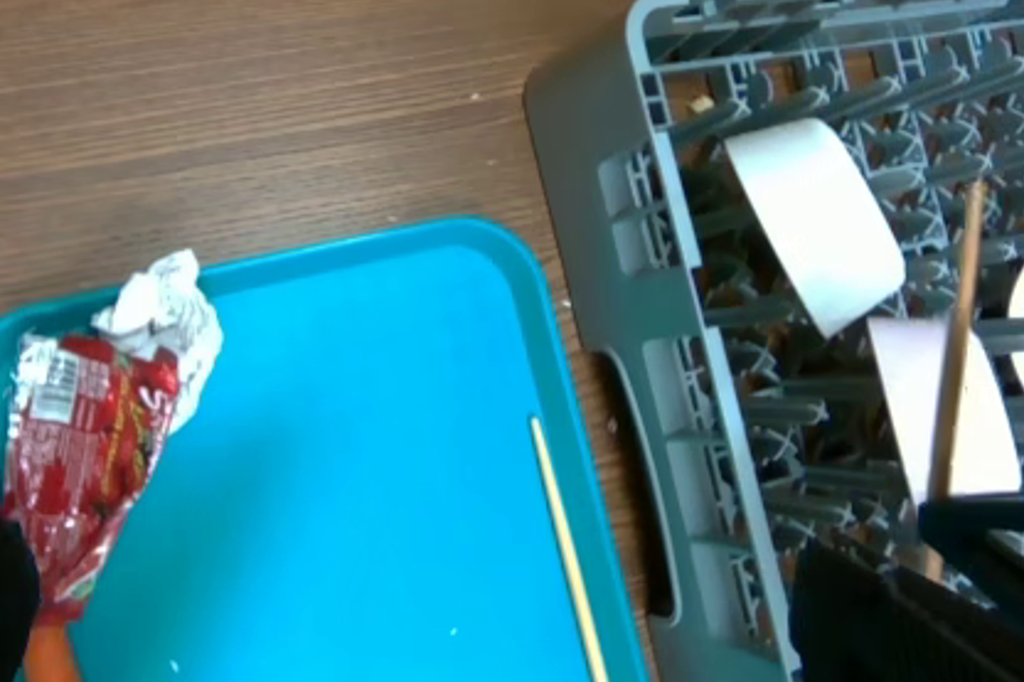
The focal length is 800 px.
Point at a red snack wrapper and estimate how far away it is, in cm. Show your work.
Position in the image: (94, 397)
Opposite edges: (59, 622), (104, 340)
Size in pixels = sqrt((104 - 59)^2 + (622 - 340)^2) = 286 px
True size ≈ 12.4 cm
Depth = focal length * true size / size in pixels = 800 * 12.4 / 286 = 34.7 cm
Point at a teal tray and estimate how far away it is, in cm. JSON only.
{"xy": [333, 584], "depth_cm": 40.4}
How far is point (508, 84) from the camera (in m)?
0.478
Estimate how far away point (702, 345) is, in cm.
37.8
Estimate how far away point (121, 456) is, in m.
0.352
